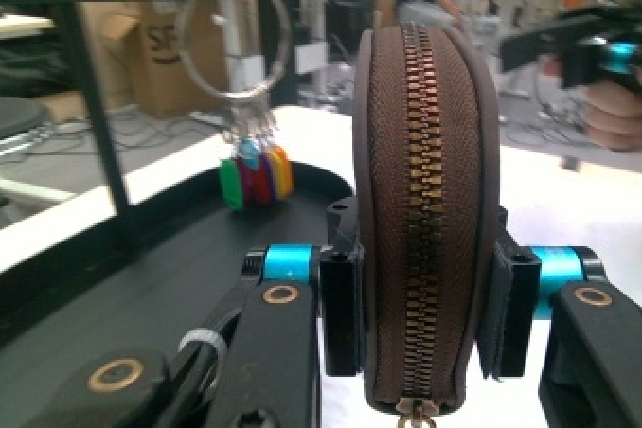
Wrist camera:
**Question:** What length does the brown zip pouch have (cm)? No need to be exact. Tell me briefly.
**Answer:** Roughly 9 centimeters at its longest.

**Question:** Verify: width of the brown zip pouch > 1.2 centimeters?
**Answer:** Yes.

